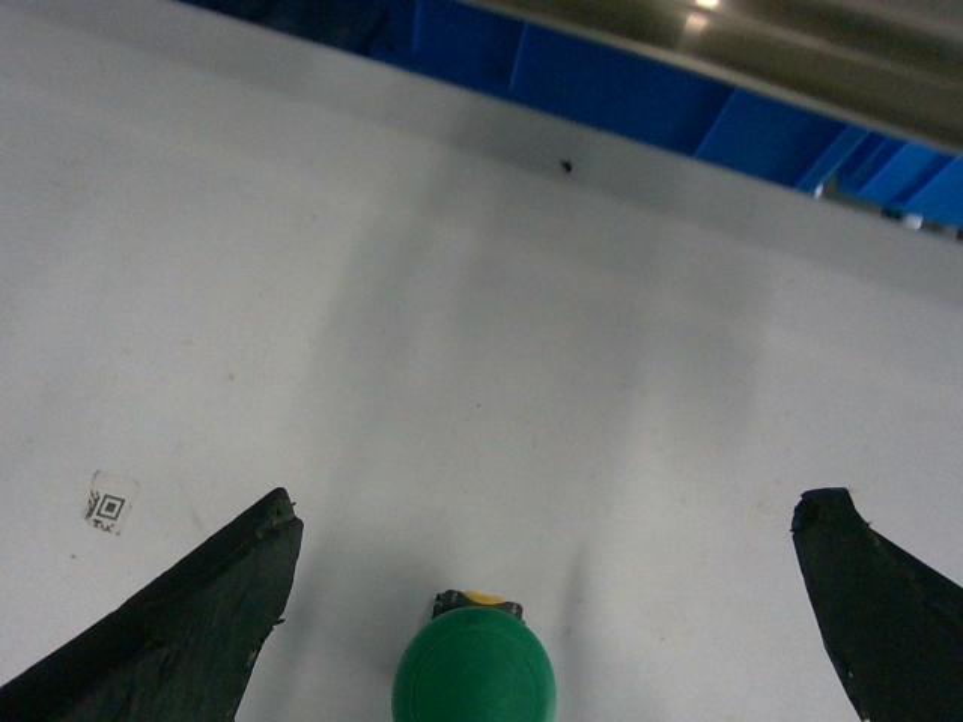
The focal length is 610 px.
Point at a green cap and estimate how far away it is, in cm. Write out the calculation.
Location: (474, 682)
Endpoints: (399, 664), (549, 664)
Span in the image = 549 - 399 = 150 px
True span ~ 3.5 cm
Depth = focal length * true span / span in the image = 610 * 3.5 / 150 = 14.2 cm
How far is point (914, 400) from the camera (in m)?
0.256
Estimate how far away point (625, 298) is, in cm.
26.1
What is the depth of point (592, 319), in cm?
25.7
